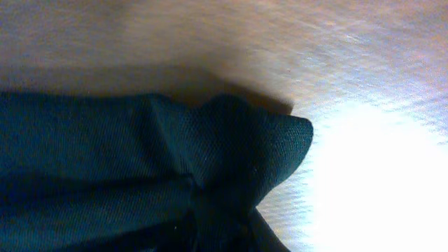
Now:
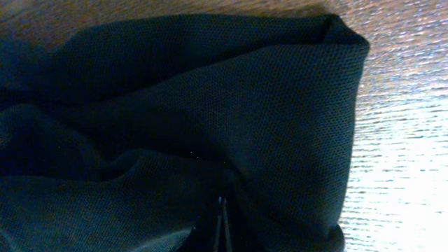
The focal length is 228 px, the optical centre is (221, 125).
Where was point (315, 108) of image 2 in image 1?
moved
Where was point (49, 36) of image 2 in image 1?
out of view
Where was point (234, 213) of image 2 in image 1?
on the gripper
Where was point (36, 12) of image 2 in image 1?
out of view
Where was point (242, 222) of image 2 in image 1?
on the gripper
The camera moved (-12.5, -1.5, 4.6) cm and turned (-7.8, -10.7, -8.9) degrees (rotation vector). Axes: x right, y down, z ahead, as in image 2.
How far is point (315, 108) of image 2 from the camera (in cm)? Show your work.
Match in image 1: it moved, so can't triangulate
Depth ≈ 7.0 cm
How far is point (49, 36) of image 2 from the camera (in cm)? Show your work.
Match in image 1: out of view, so can't triangulate
Depth ≈ 11.5 cm
